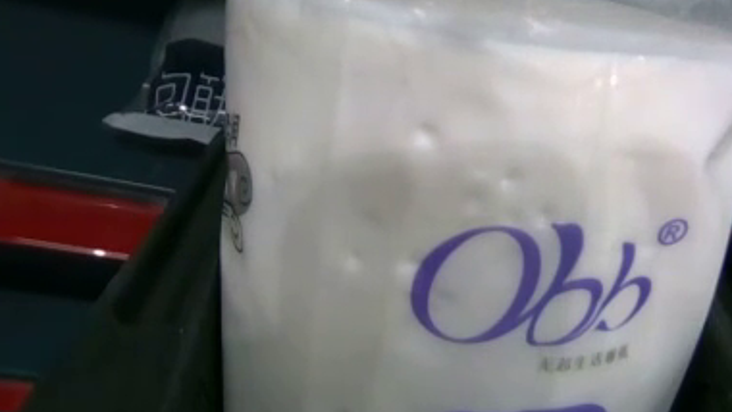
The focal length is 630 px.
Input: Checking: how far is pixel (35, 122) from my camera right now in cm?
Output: 36.9 centimetres
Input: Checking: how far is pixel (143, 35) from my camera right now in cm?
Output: 41.7 centimetres
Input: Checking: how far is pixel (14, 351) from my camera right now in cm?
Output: 68.8 centimetres
